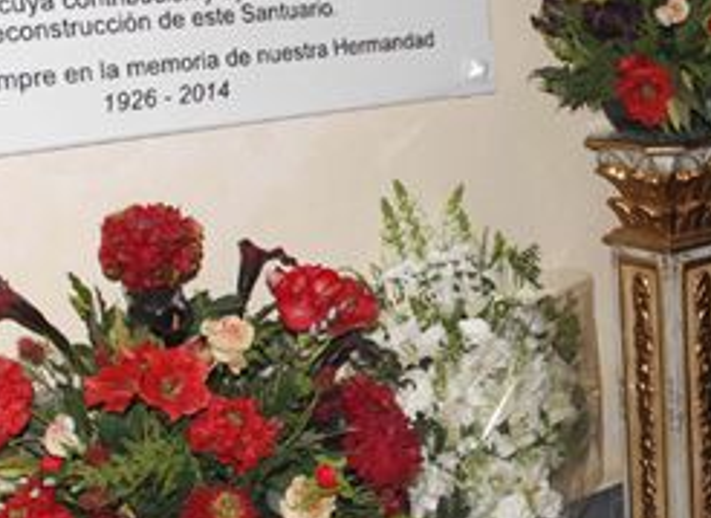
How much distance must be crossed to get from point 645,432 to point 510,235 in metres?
0.52

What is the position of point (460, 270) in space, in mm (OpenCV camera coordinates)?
(189, 21, 2346)

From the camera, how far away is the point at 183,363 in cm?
198

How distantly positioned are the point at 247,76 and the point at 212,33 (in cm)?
10

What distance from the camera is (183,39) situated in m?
2.31

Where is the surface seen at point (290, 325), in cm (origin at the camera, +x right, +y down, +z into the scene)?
(-10, 10, 213)

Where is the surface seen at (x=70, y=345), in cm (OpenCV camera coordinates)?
(-44, 14, 216)

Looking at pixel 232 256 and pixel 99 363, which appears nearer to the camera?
pixel 99 363

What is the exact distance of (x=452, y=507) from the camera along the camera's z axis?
2340mm

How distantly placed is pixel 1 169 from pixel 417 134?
2.64 feet

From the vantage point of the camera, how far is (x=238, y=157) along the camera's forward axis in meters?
2.43

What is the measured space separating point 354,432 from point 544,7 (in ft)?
3.32

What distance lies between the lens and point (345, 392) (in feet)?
7.12

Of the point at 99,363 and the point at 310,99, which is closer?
the point at 99,363

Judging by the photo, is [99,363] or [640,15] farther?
[640,15]

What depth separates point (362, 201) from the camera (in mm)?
2586

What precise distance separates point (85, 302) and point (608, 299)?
1266 millimetres

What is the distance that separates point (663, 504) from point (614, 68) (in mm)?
948

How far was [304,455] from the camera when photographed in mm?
2158

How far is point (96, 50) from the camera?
7.35 feet

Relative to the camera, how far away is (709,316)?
274 centimetres
